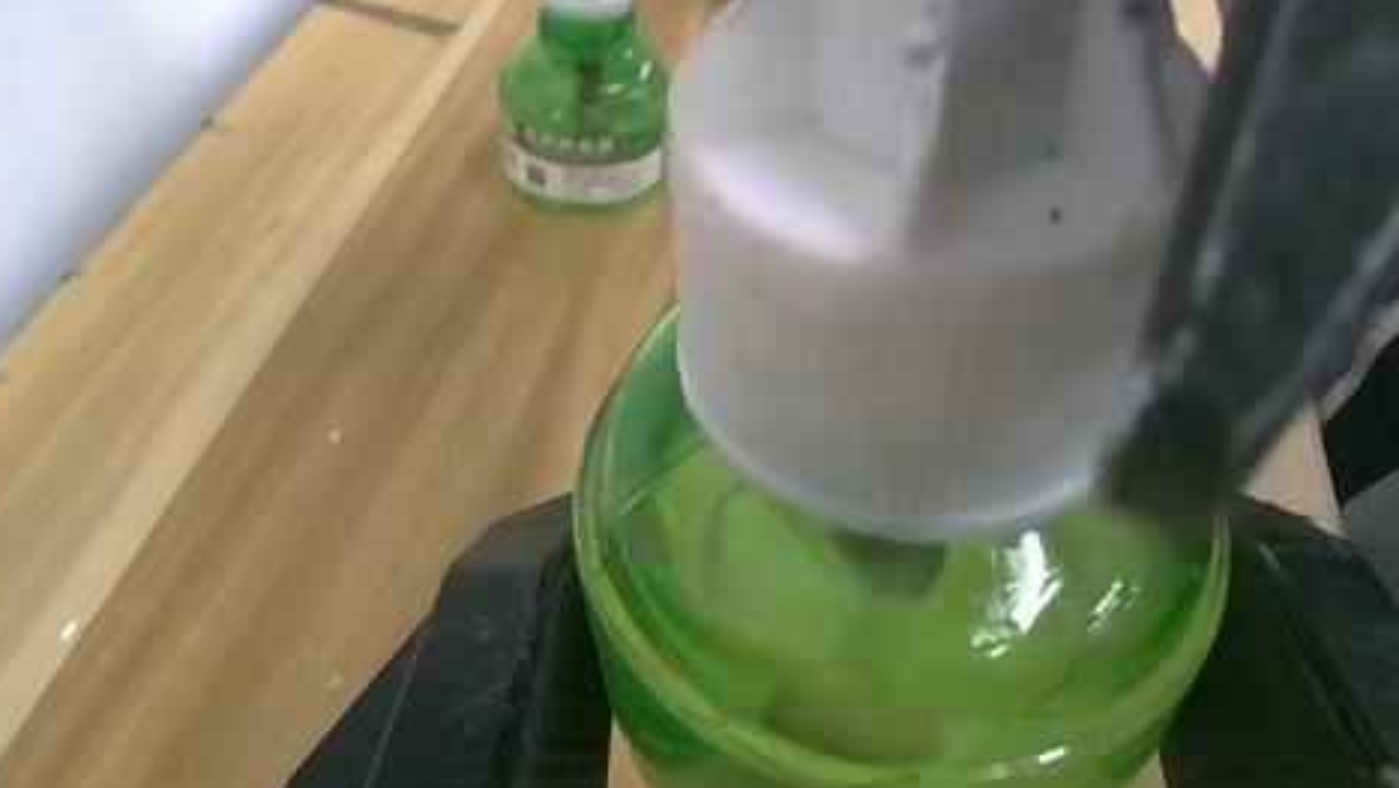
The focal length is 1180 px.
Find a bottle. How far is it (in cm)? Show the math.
Pixel: (879, 726)
Edge pixels: (575, 547), (1139, 767)
Size in pixels = sqrt((1139 - 575)^2 + (767 - 547)^2) = 605 px
True size: about 3.7 cm
Depth = focal length * true size / size in pixels = 1180 * 3.7 / 605 = 7.2 cm
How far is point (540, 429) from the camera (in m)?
0.238
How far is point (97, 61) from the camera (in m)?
0.251
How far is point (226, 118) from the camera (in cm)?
29.9
